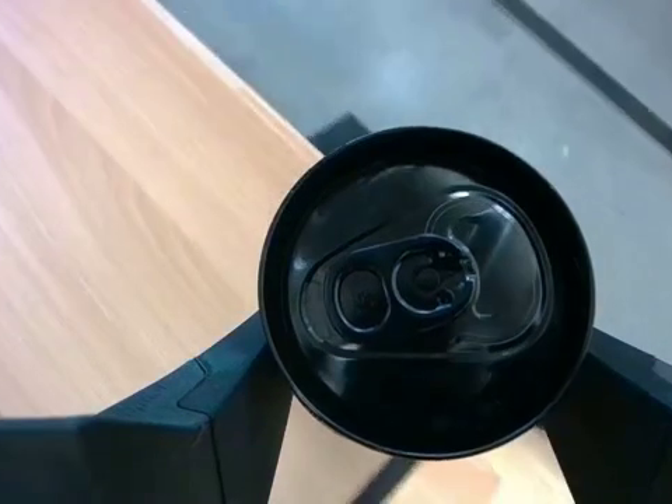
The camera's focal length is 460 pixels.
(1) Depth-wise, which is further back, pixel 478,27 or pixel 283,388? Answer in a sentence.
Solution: Between pixel 478,27 and pixel 283,388, the object deeper in the scene is pixel 478,27.
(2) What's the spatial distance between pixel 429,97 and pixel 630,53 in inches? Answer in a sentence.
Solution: A string stretched from pixel 429,97 to pixel 630,53 would measure 27.6 inches.
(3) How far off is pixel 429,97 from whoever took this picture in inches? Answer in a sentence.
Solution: The scene depth at pixel 429,97 is 53.4 inches.
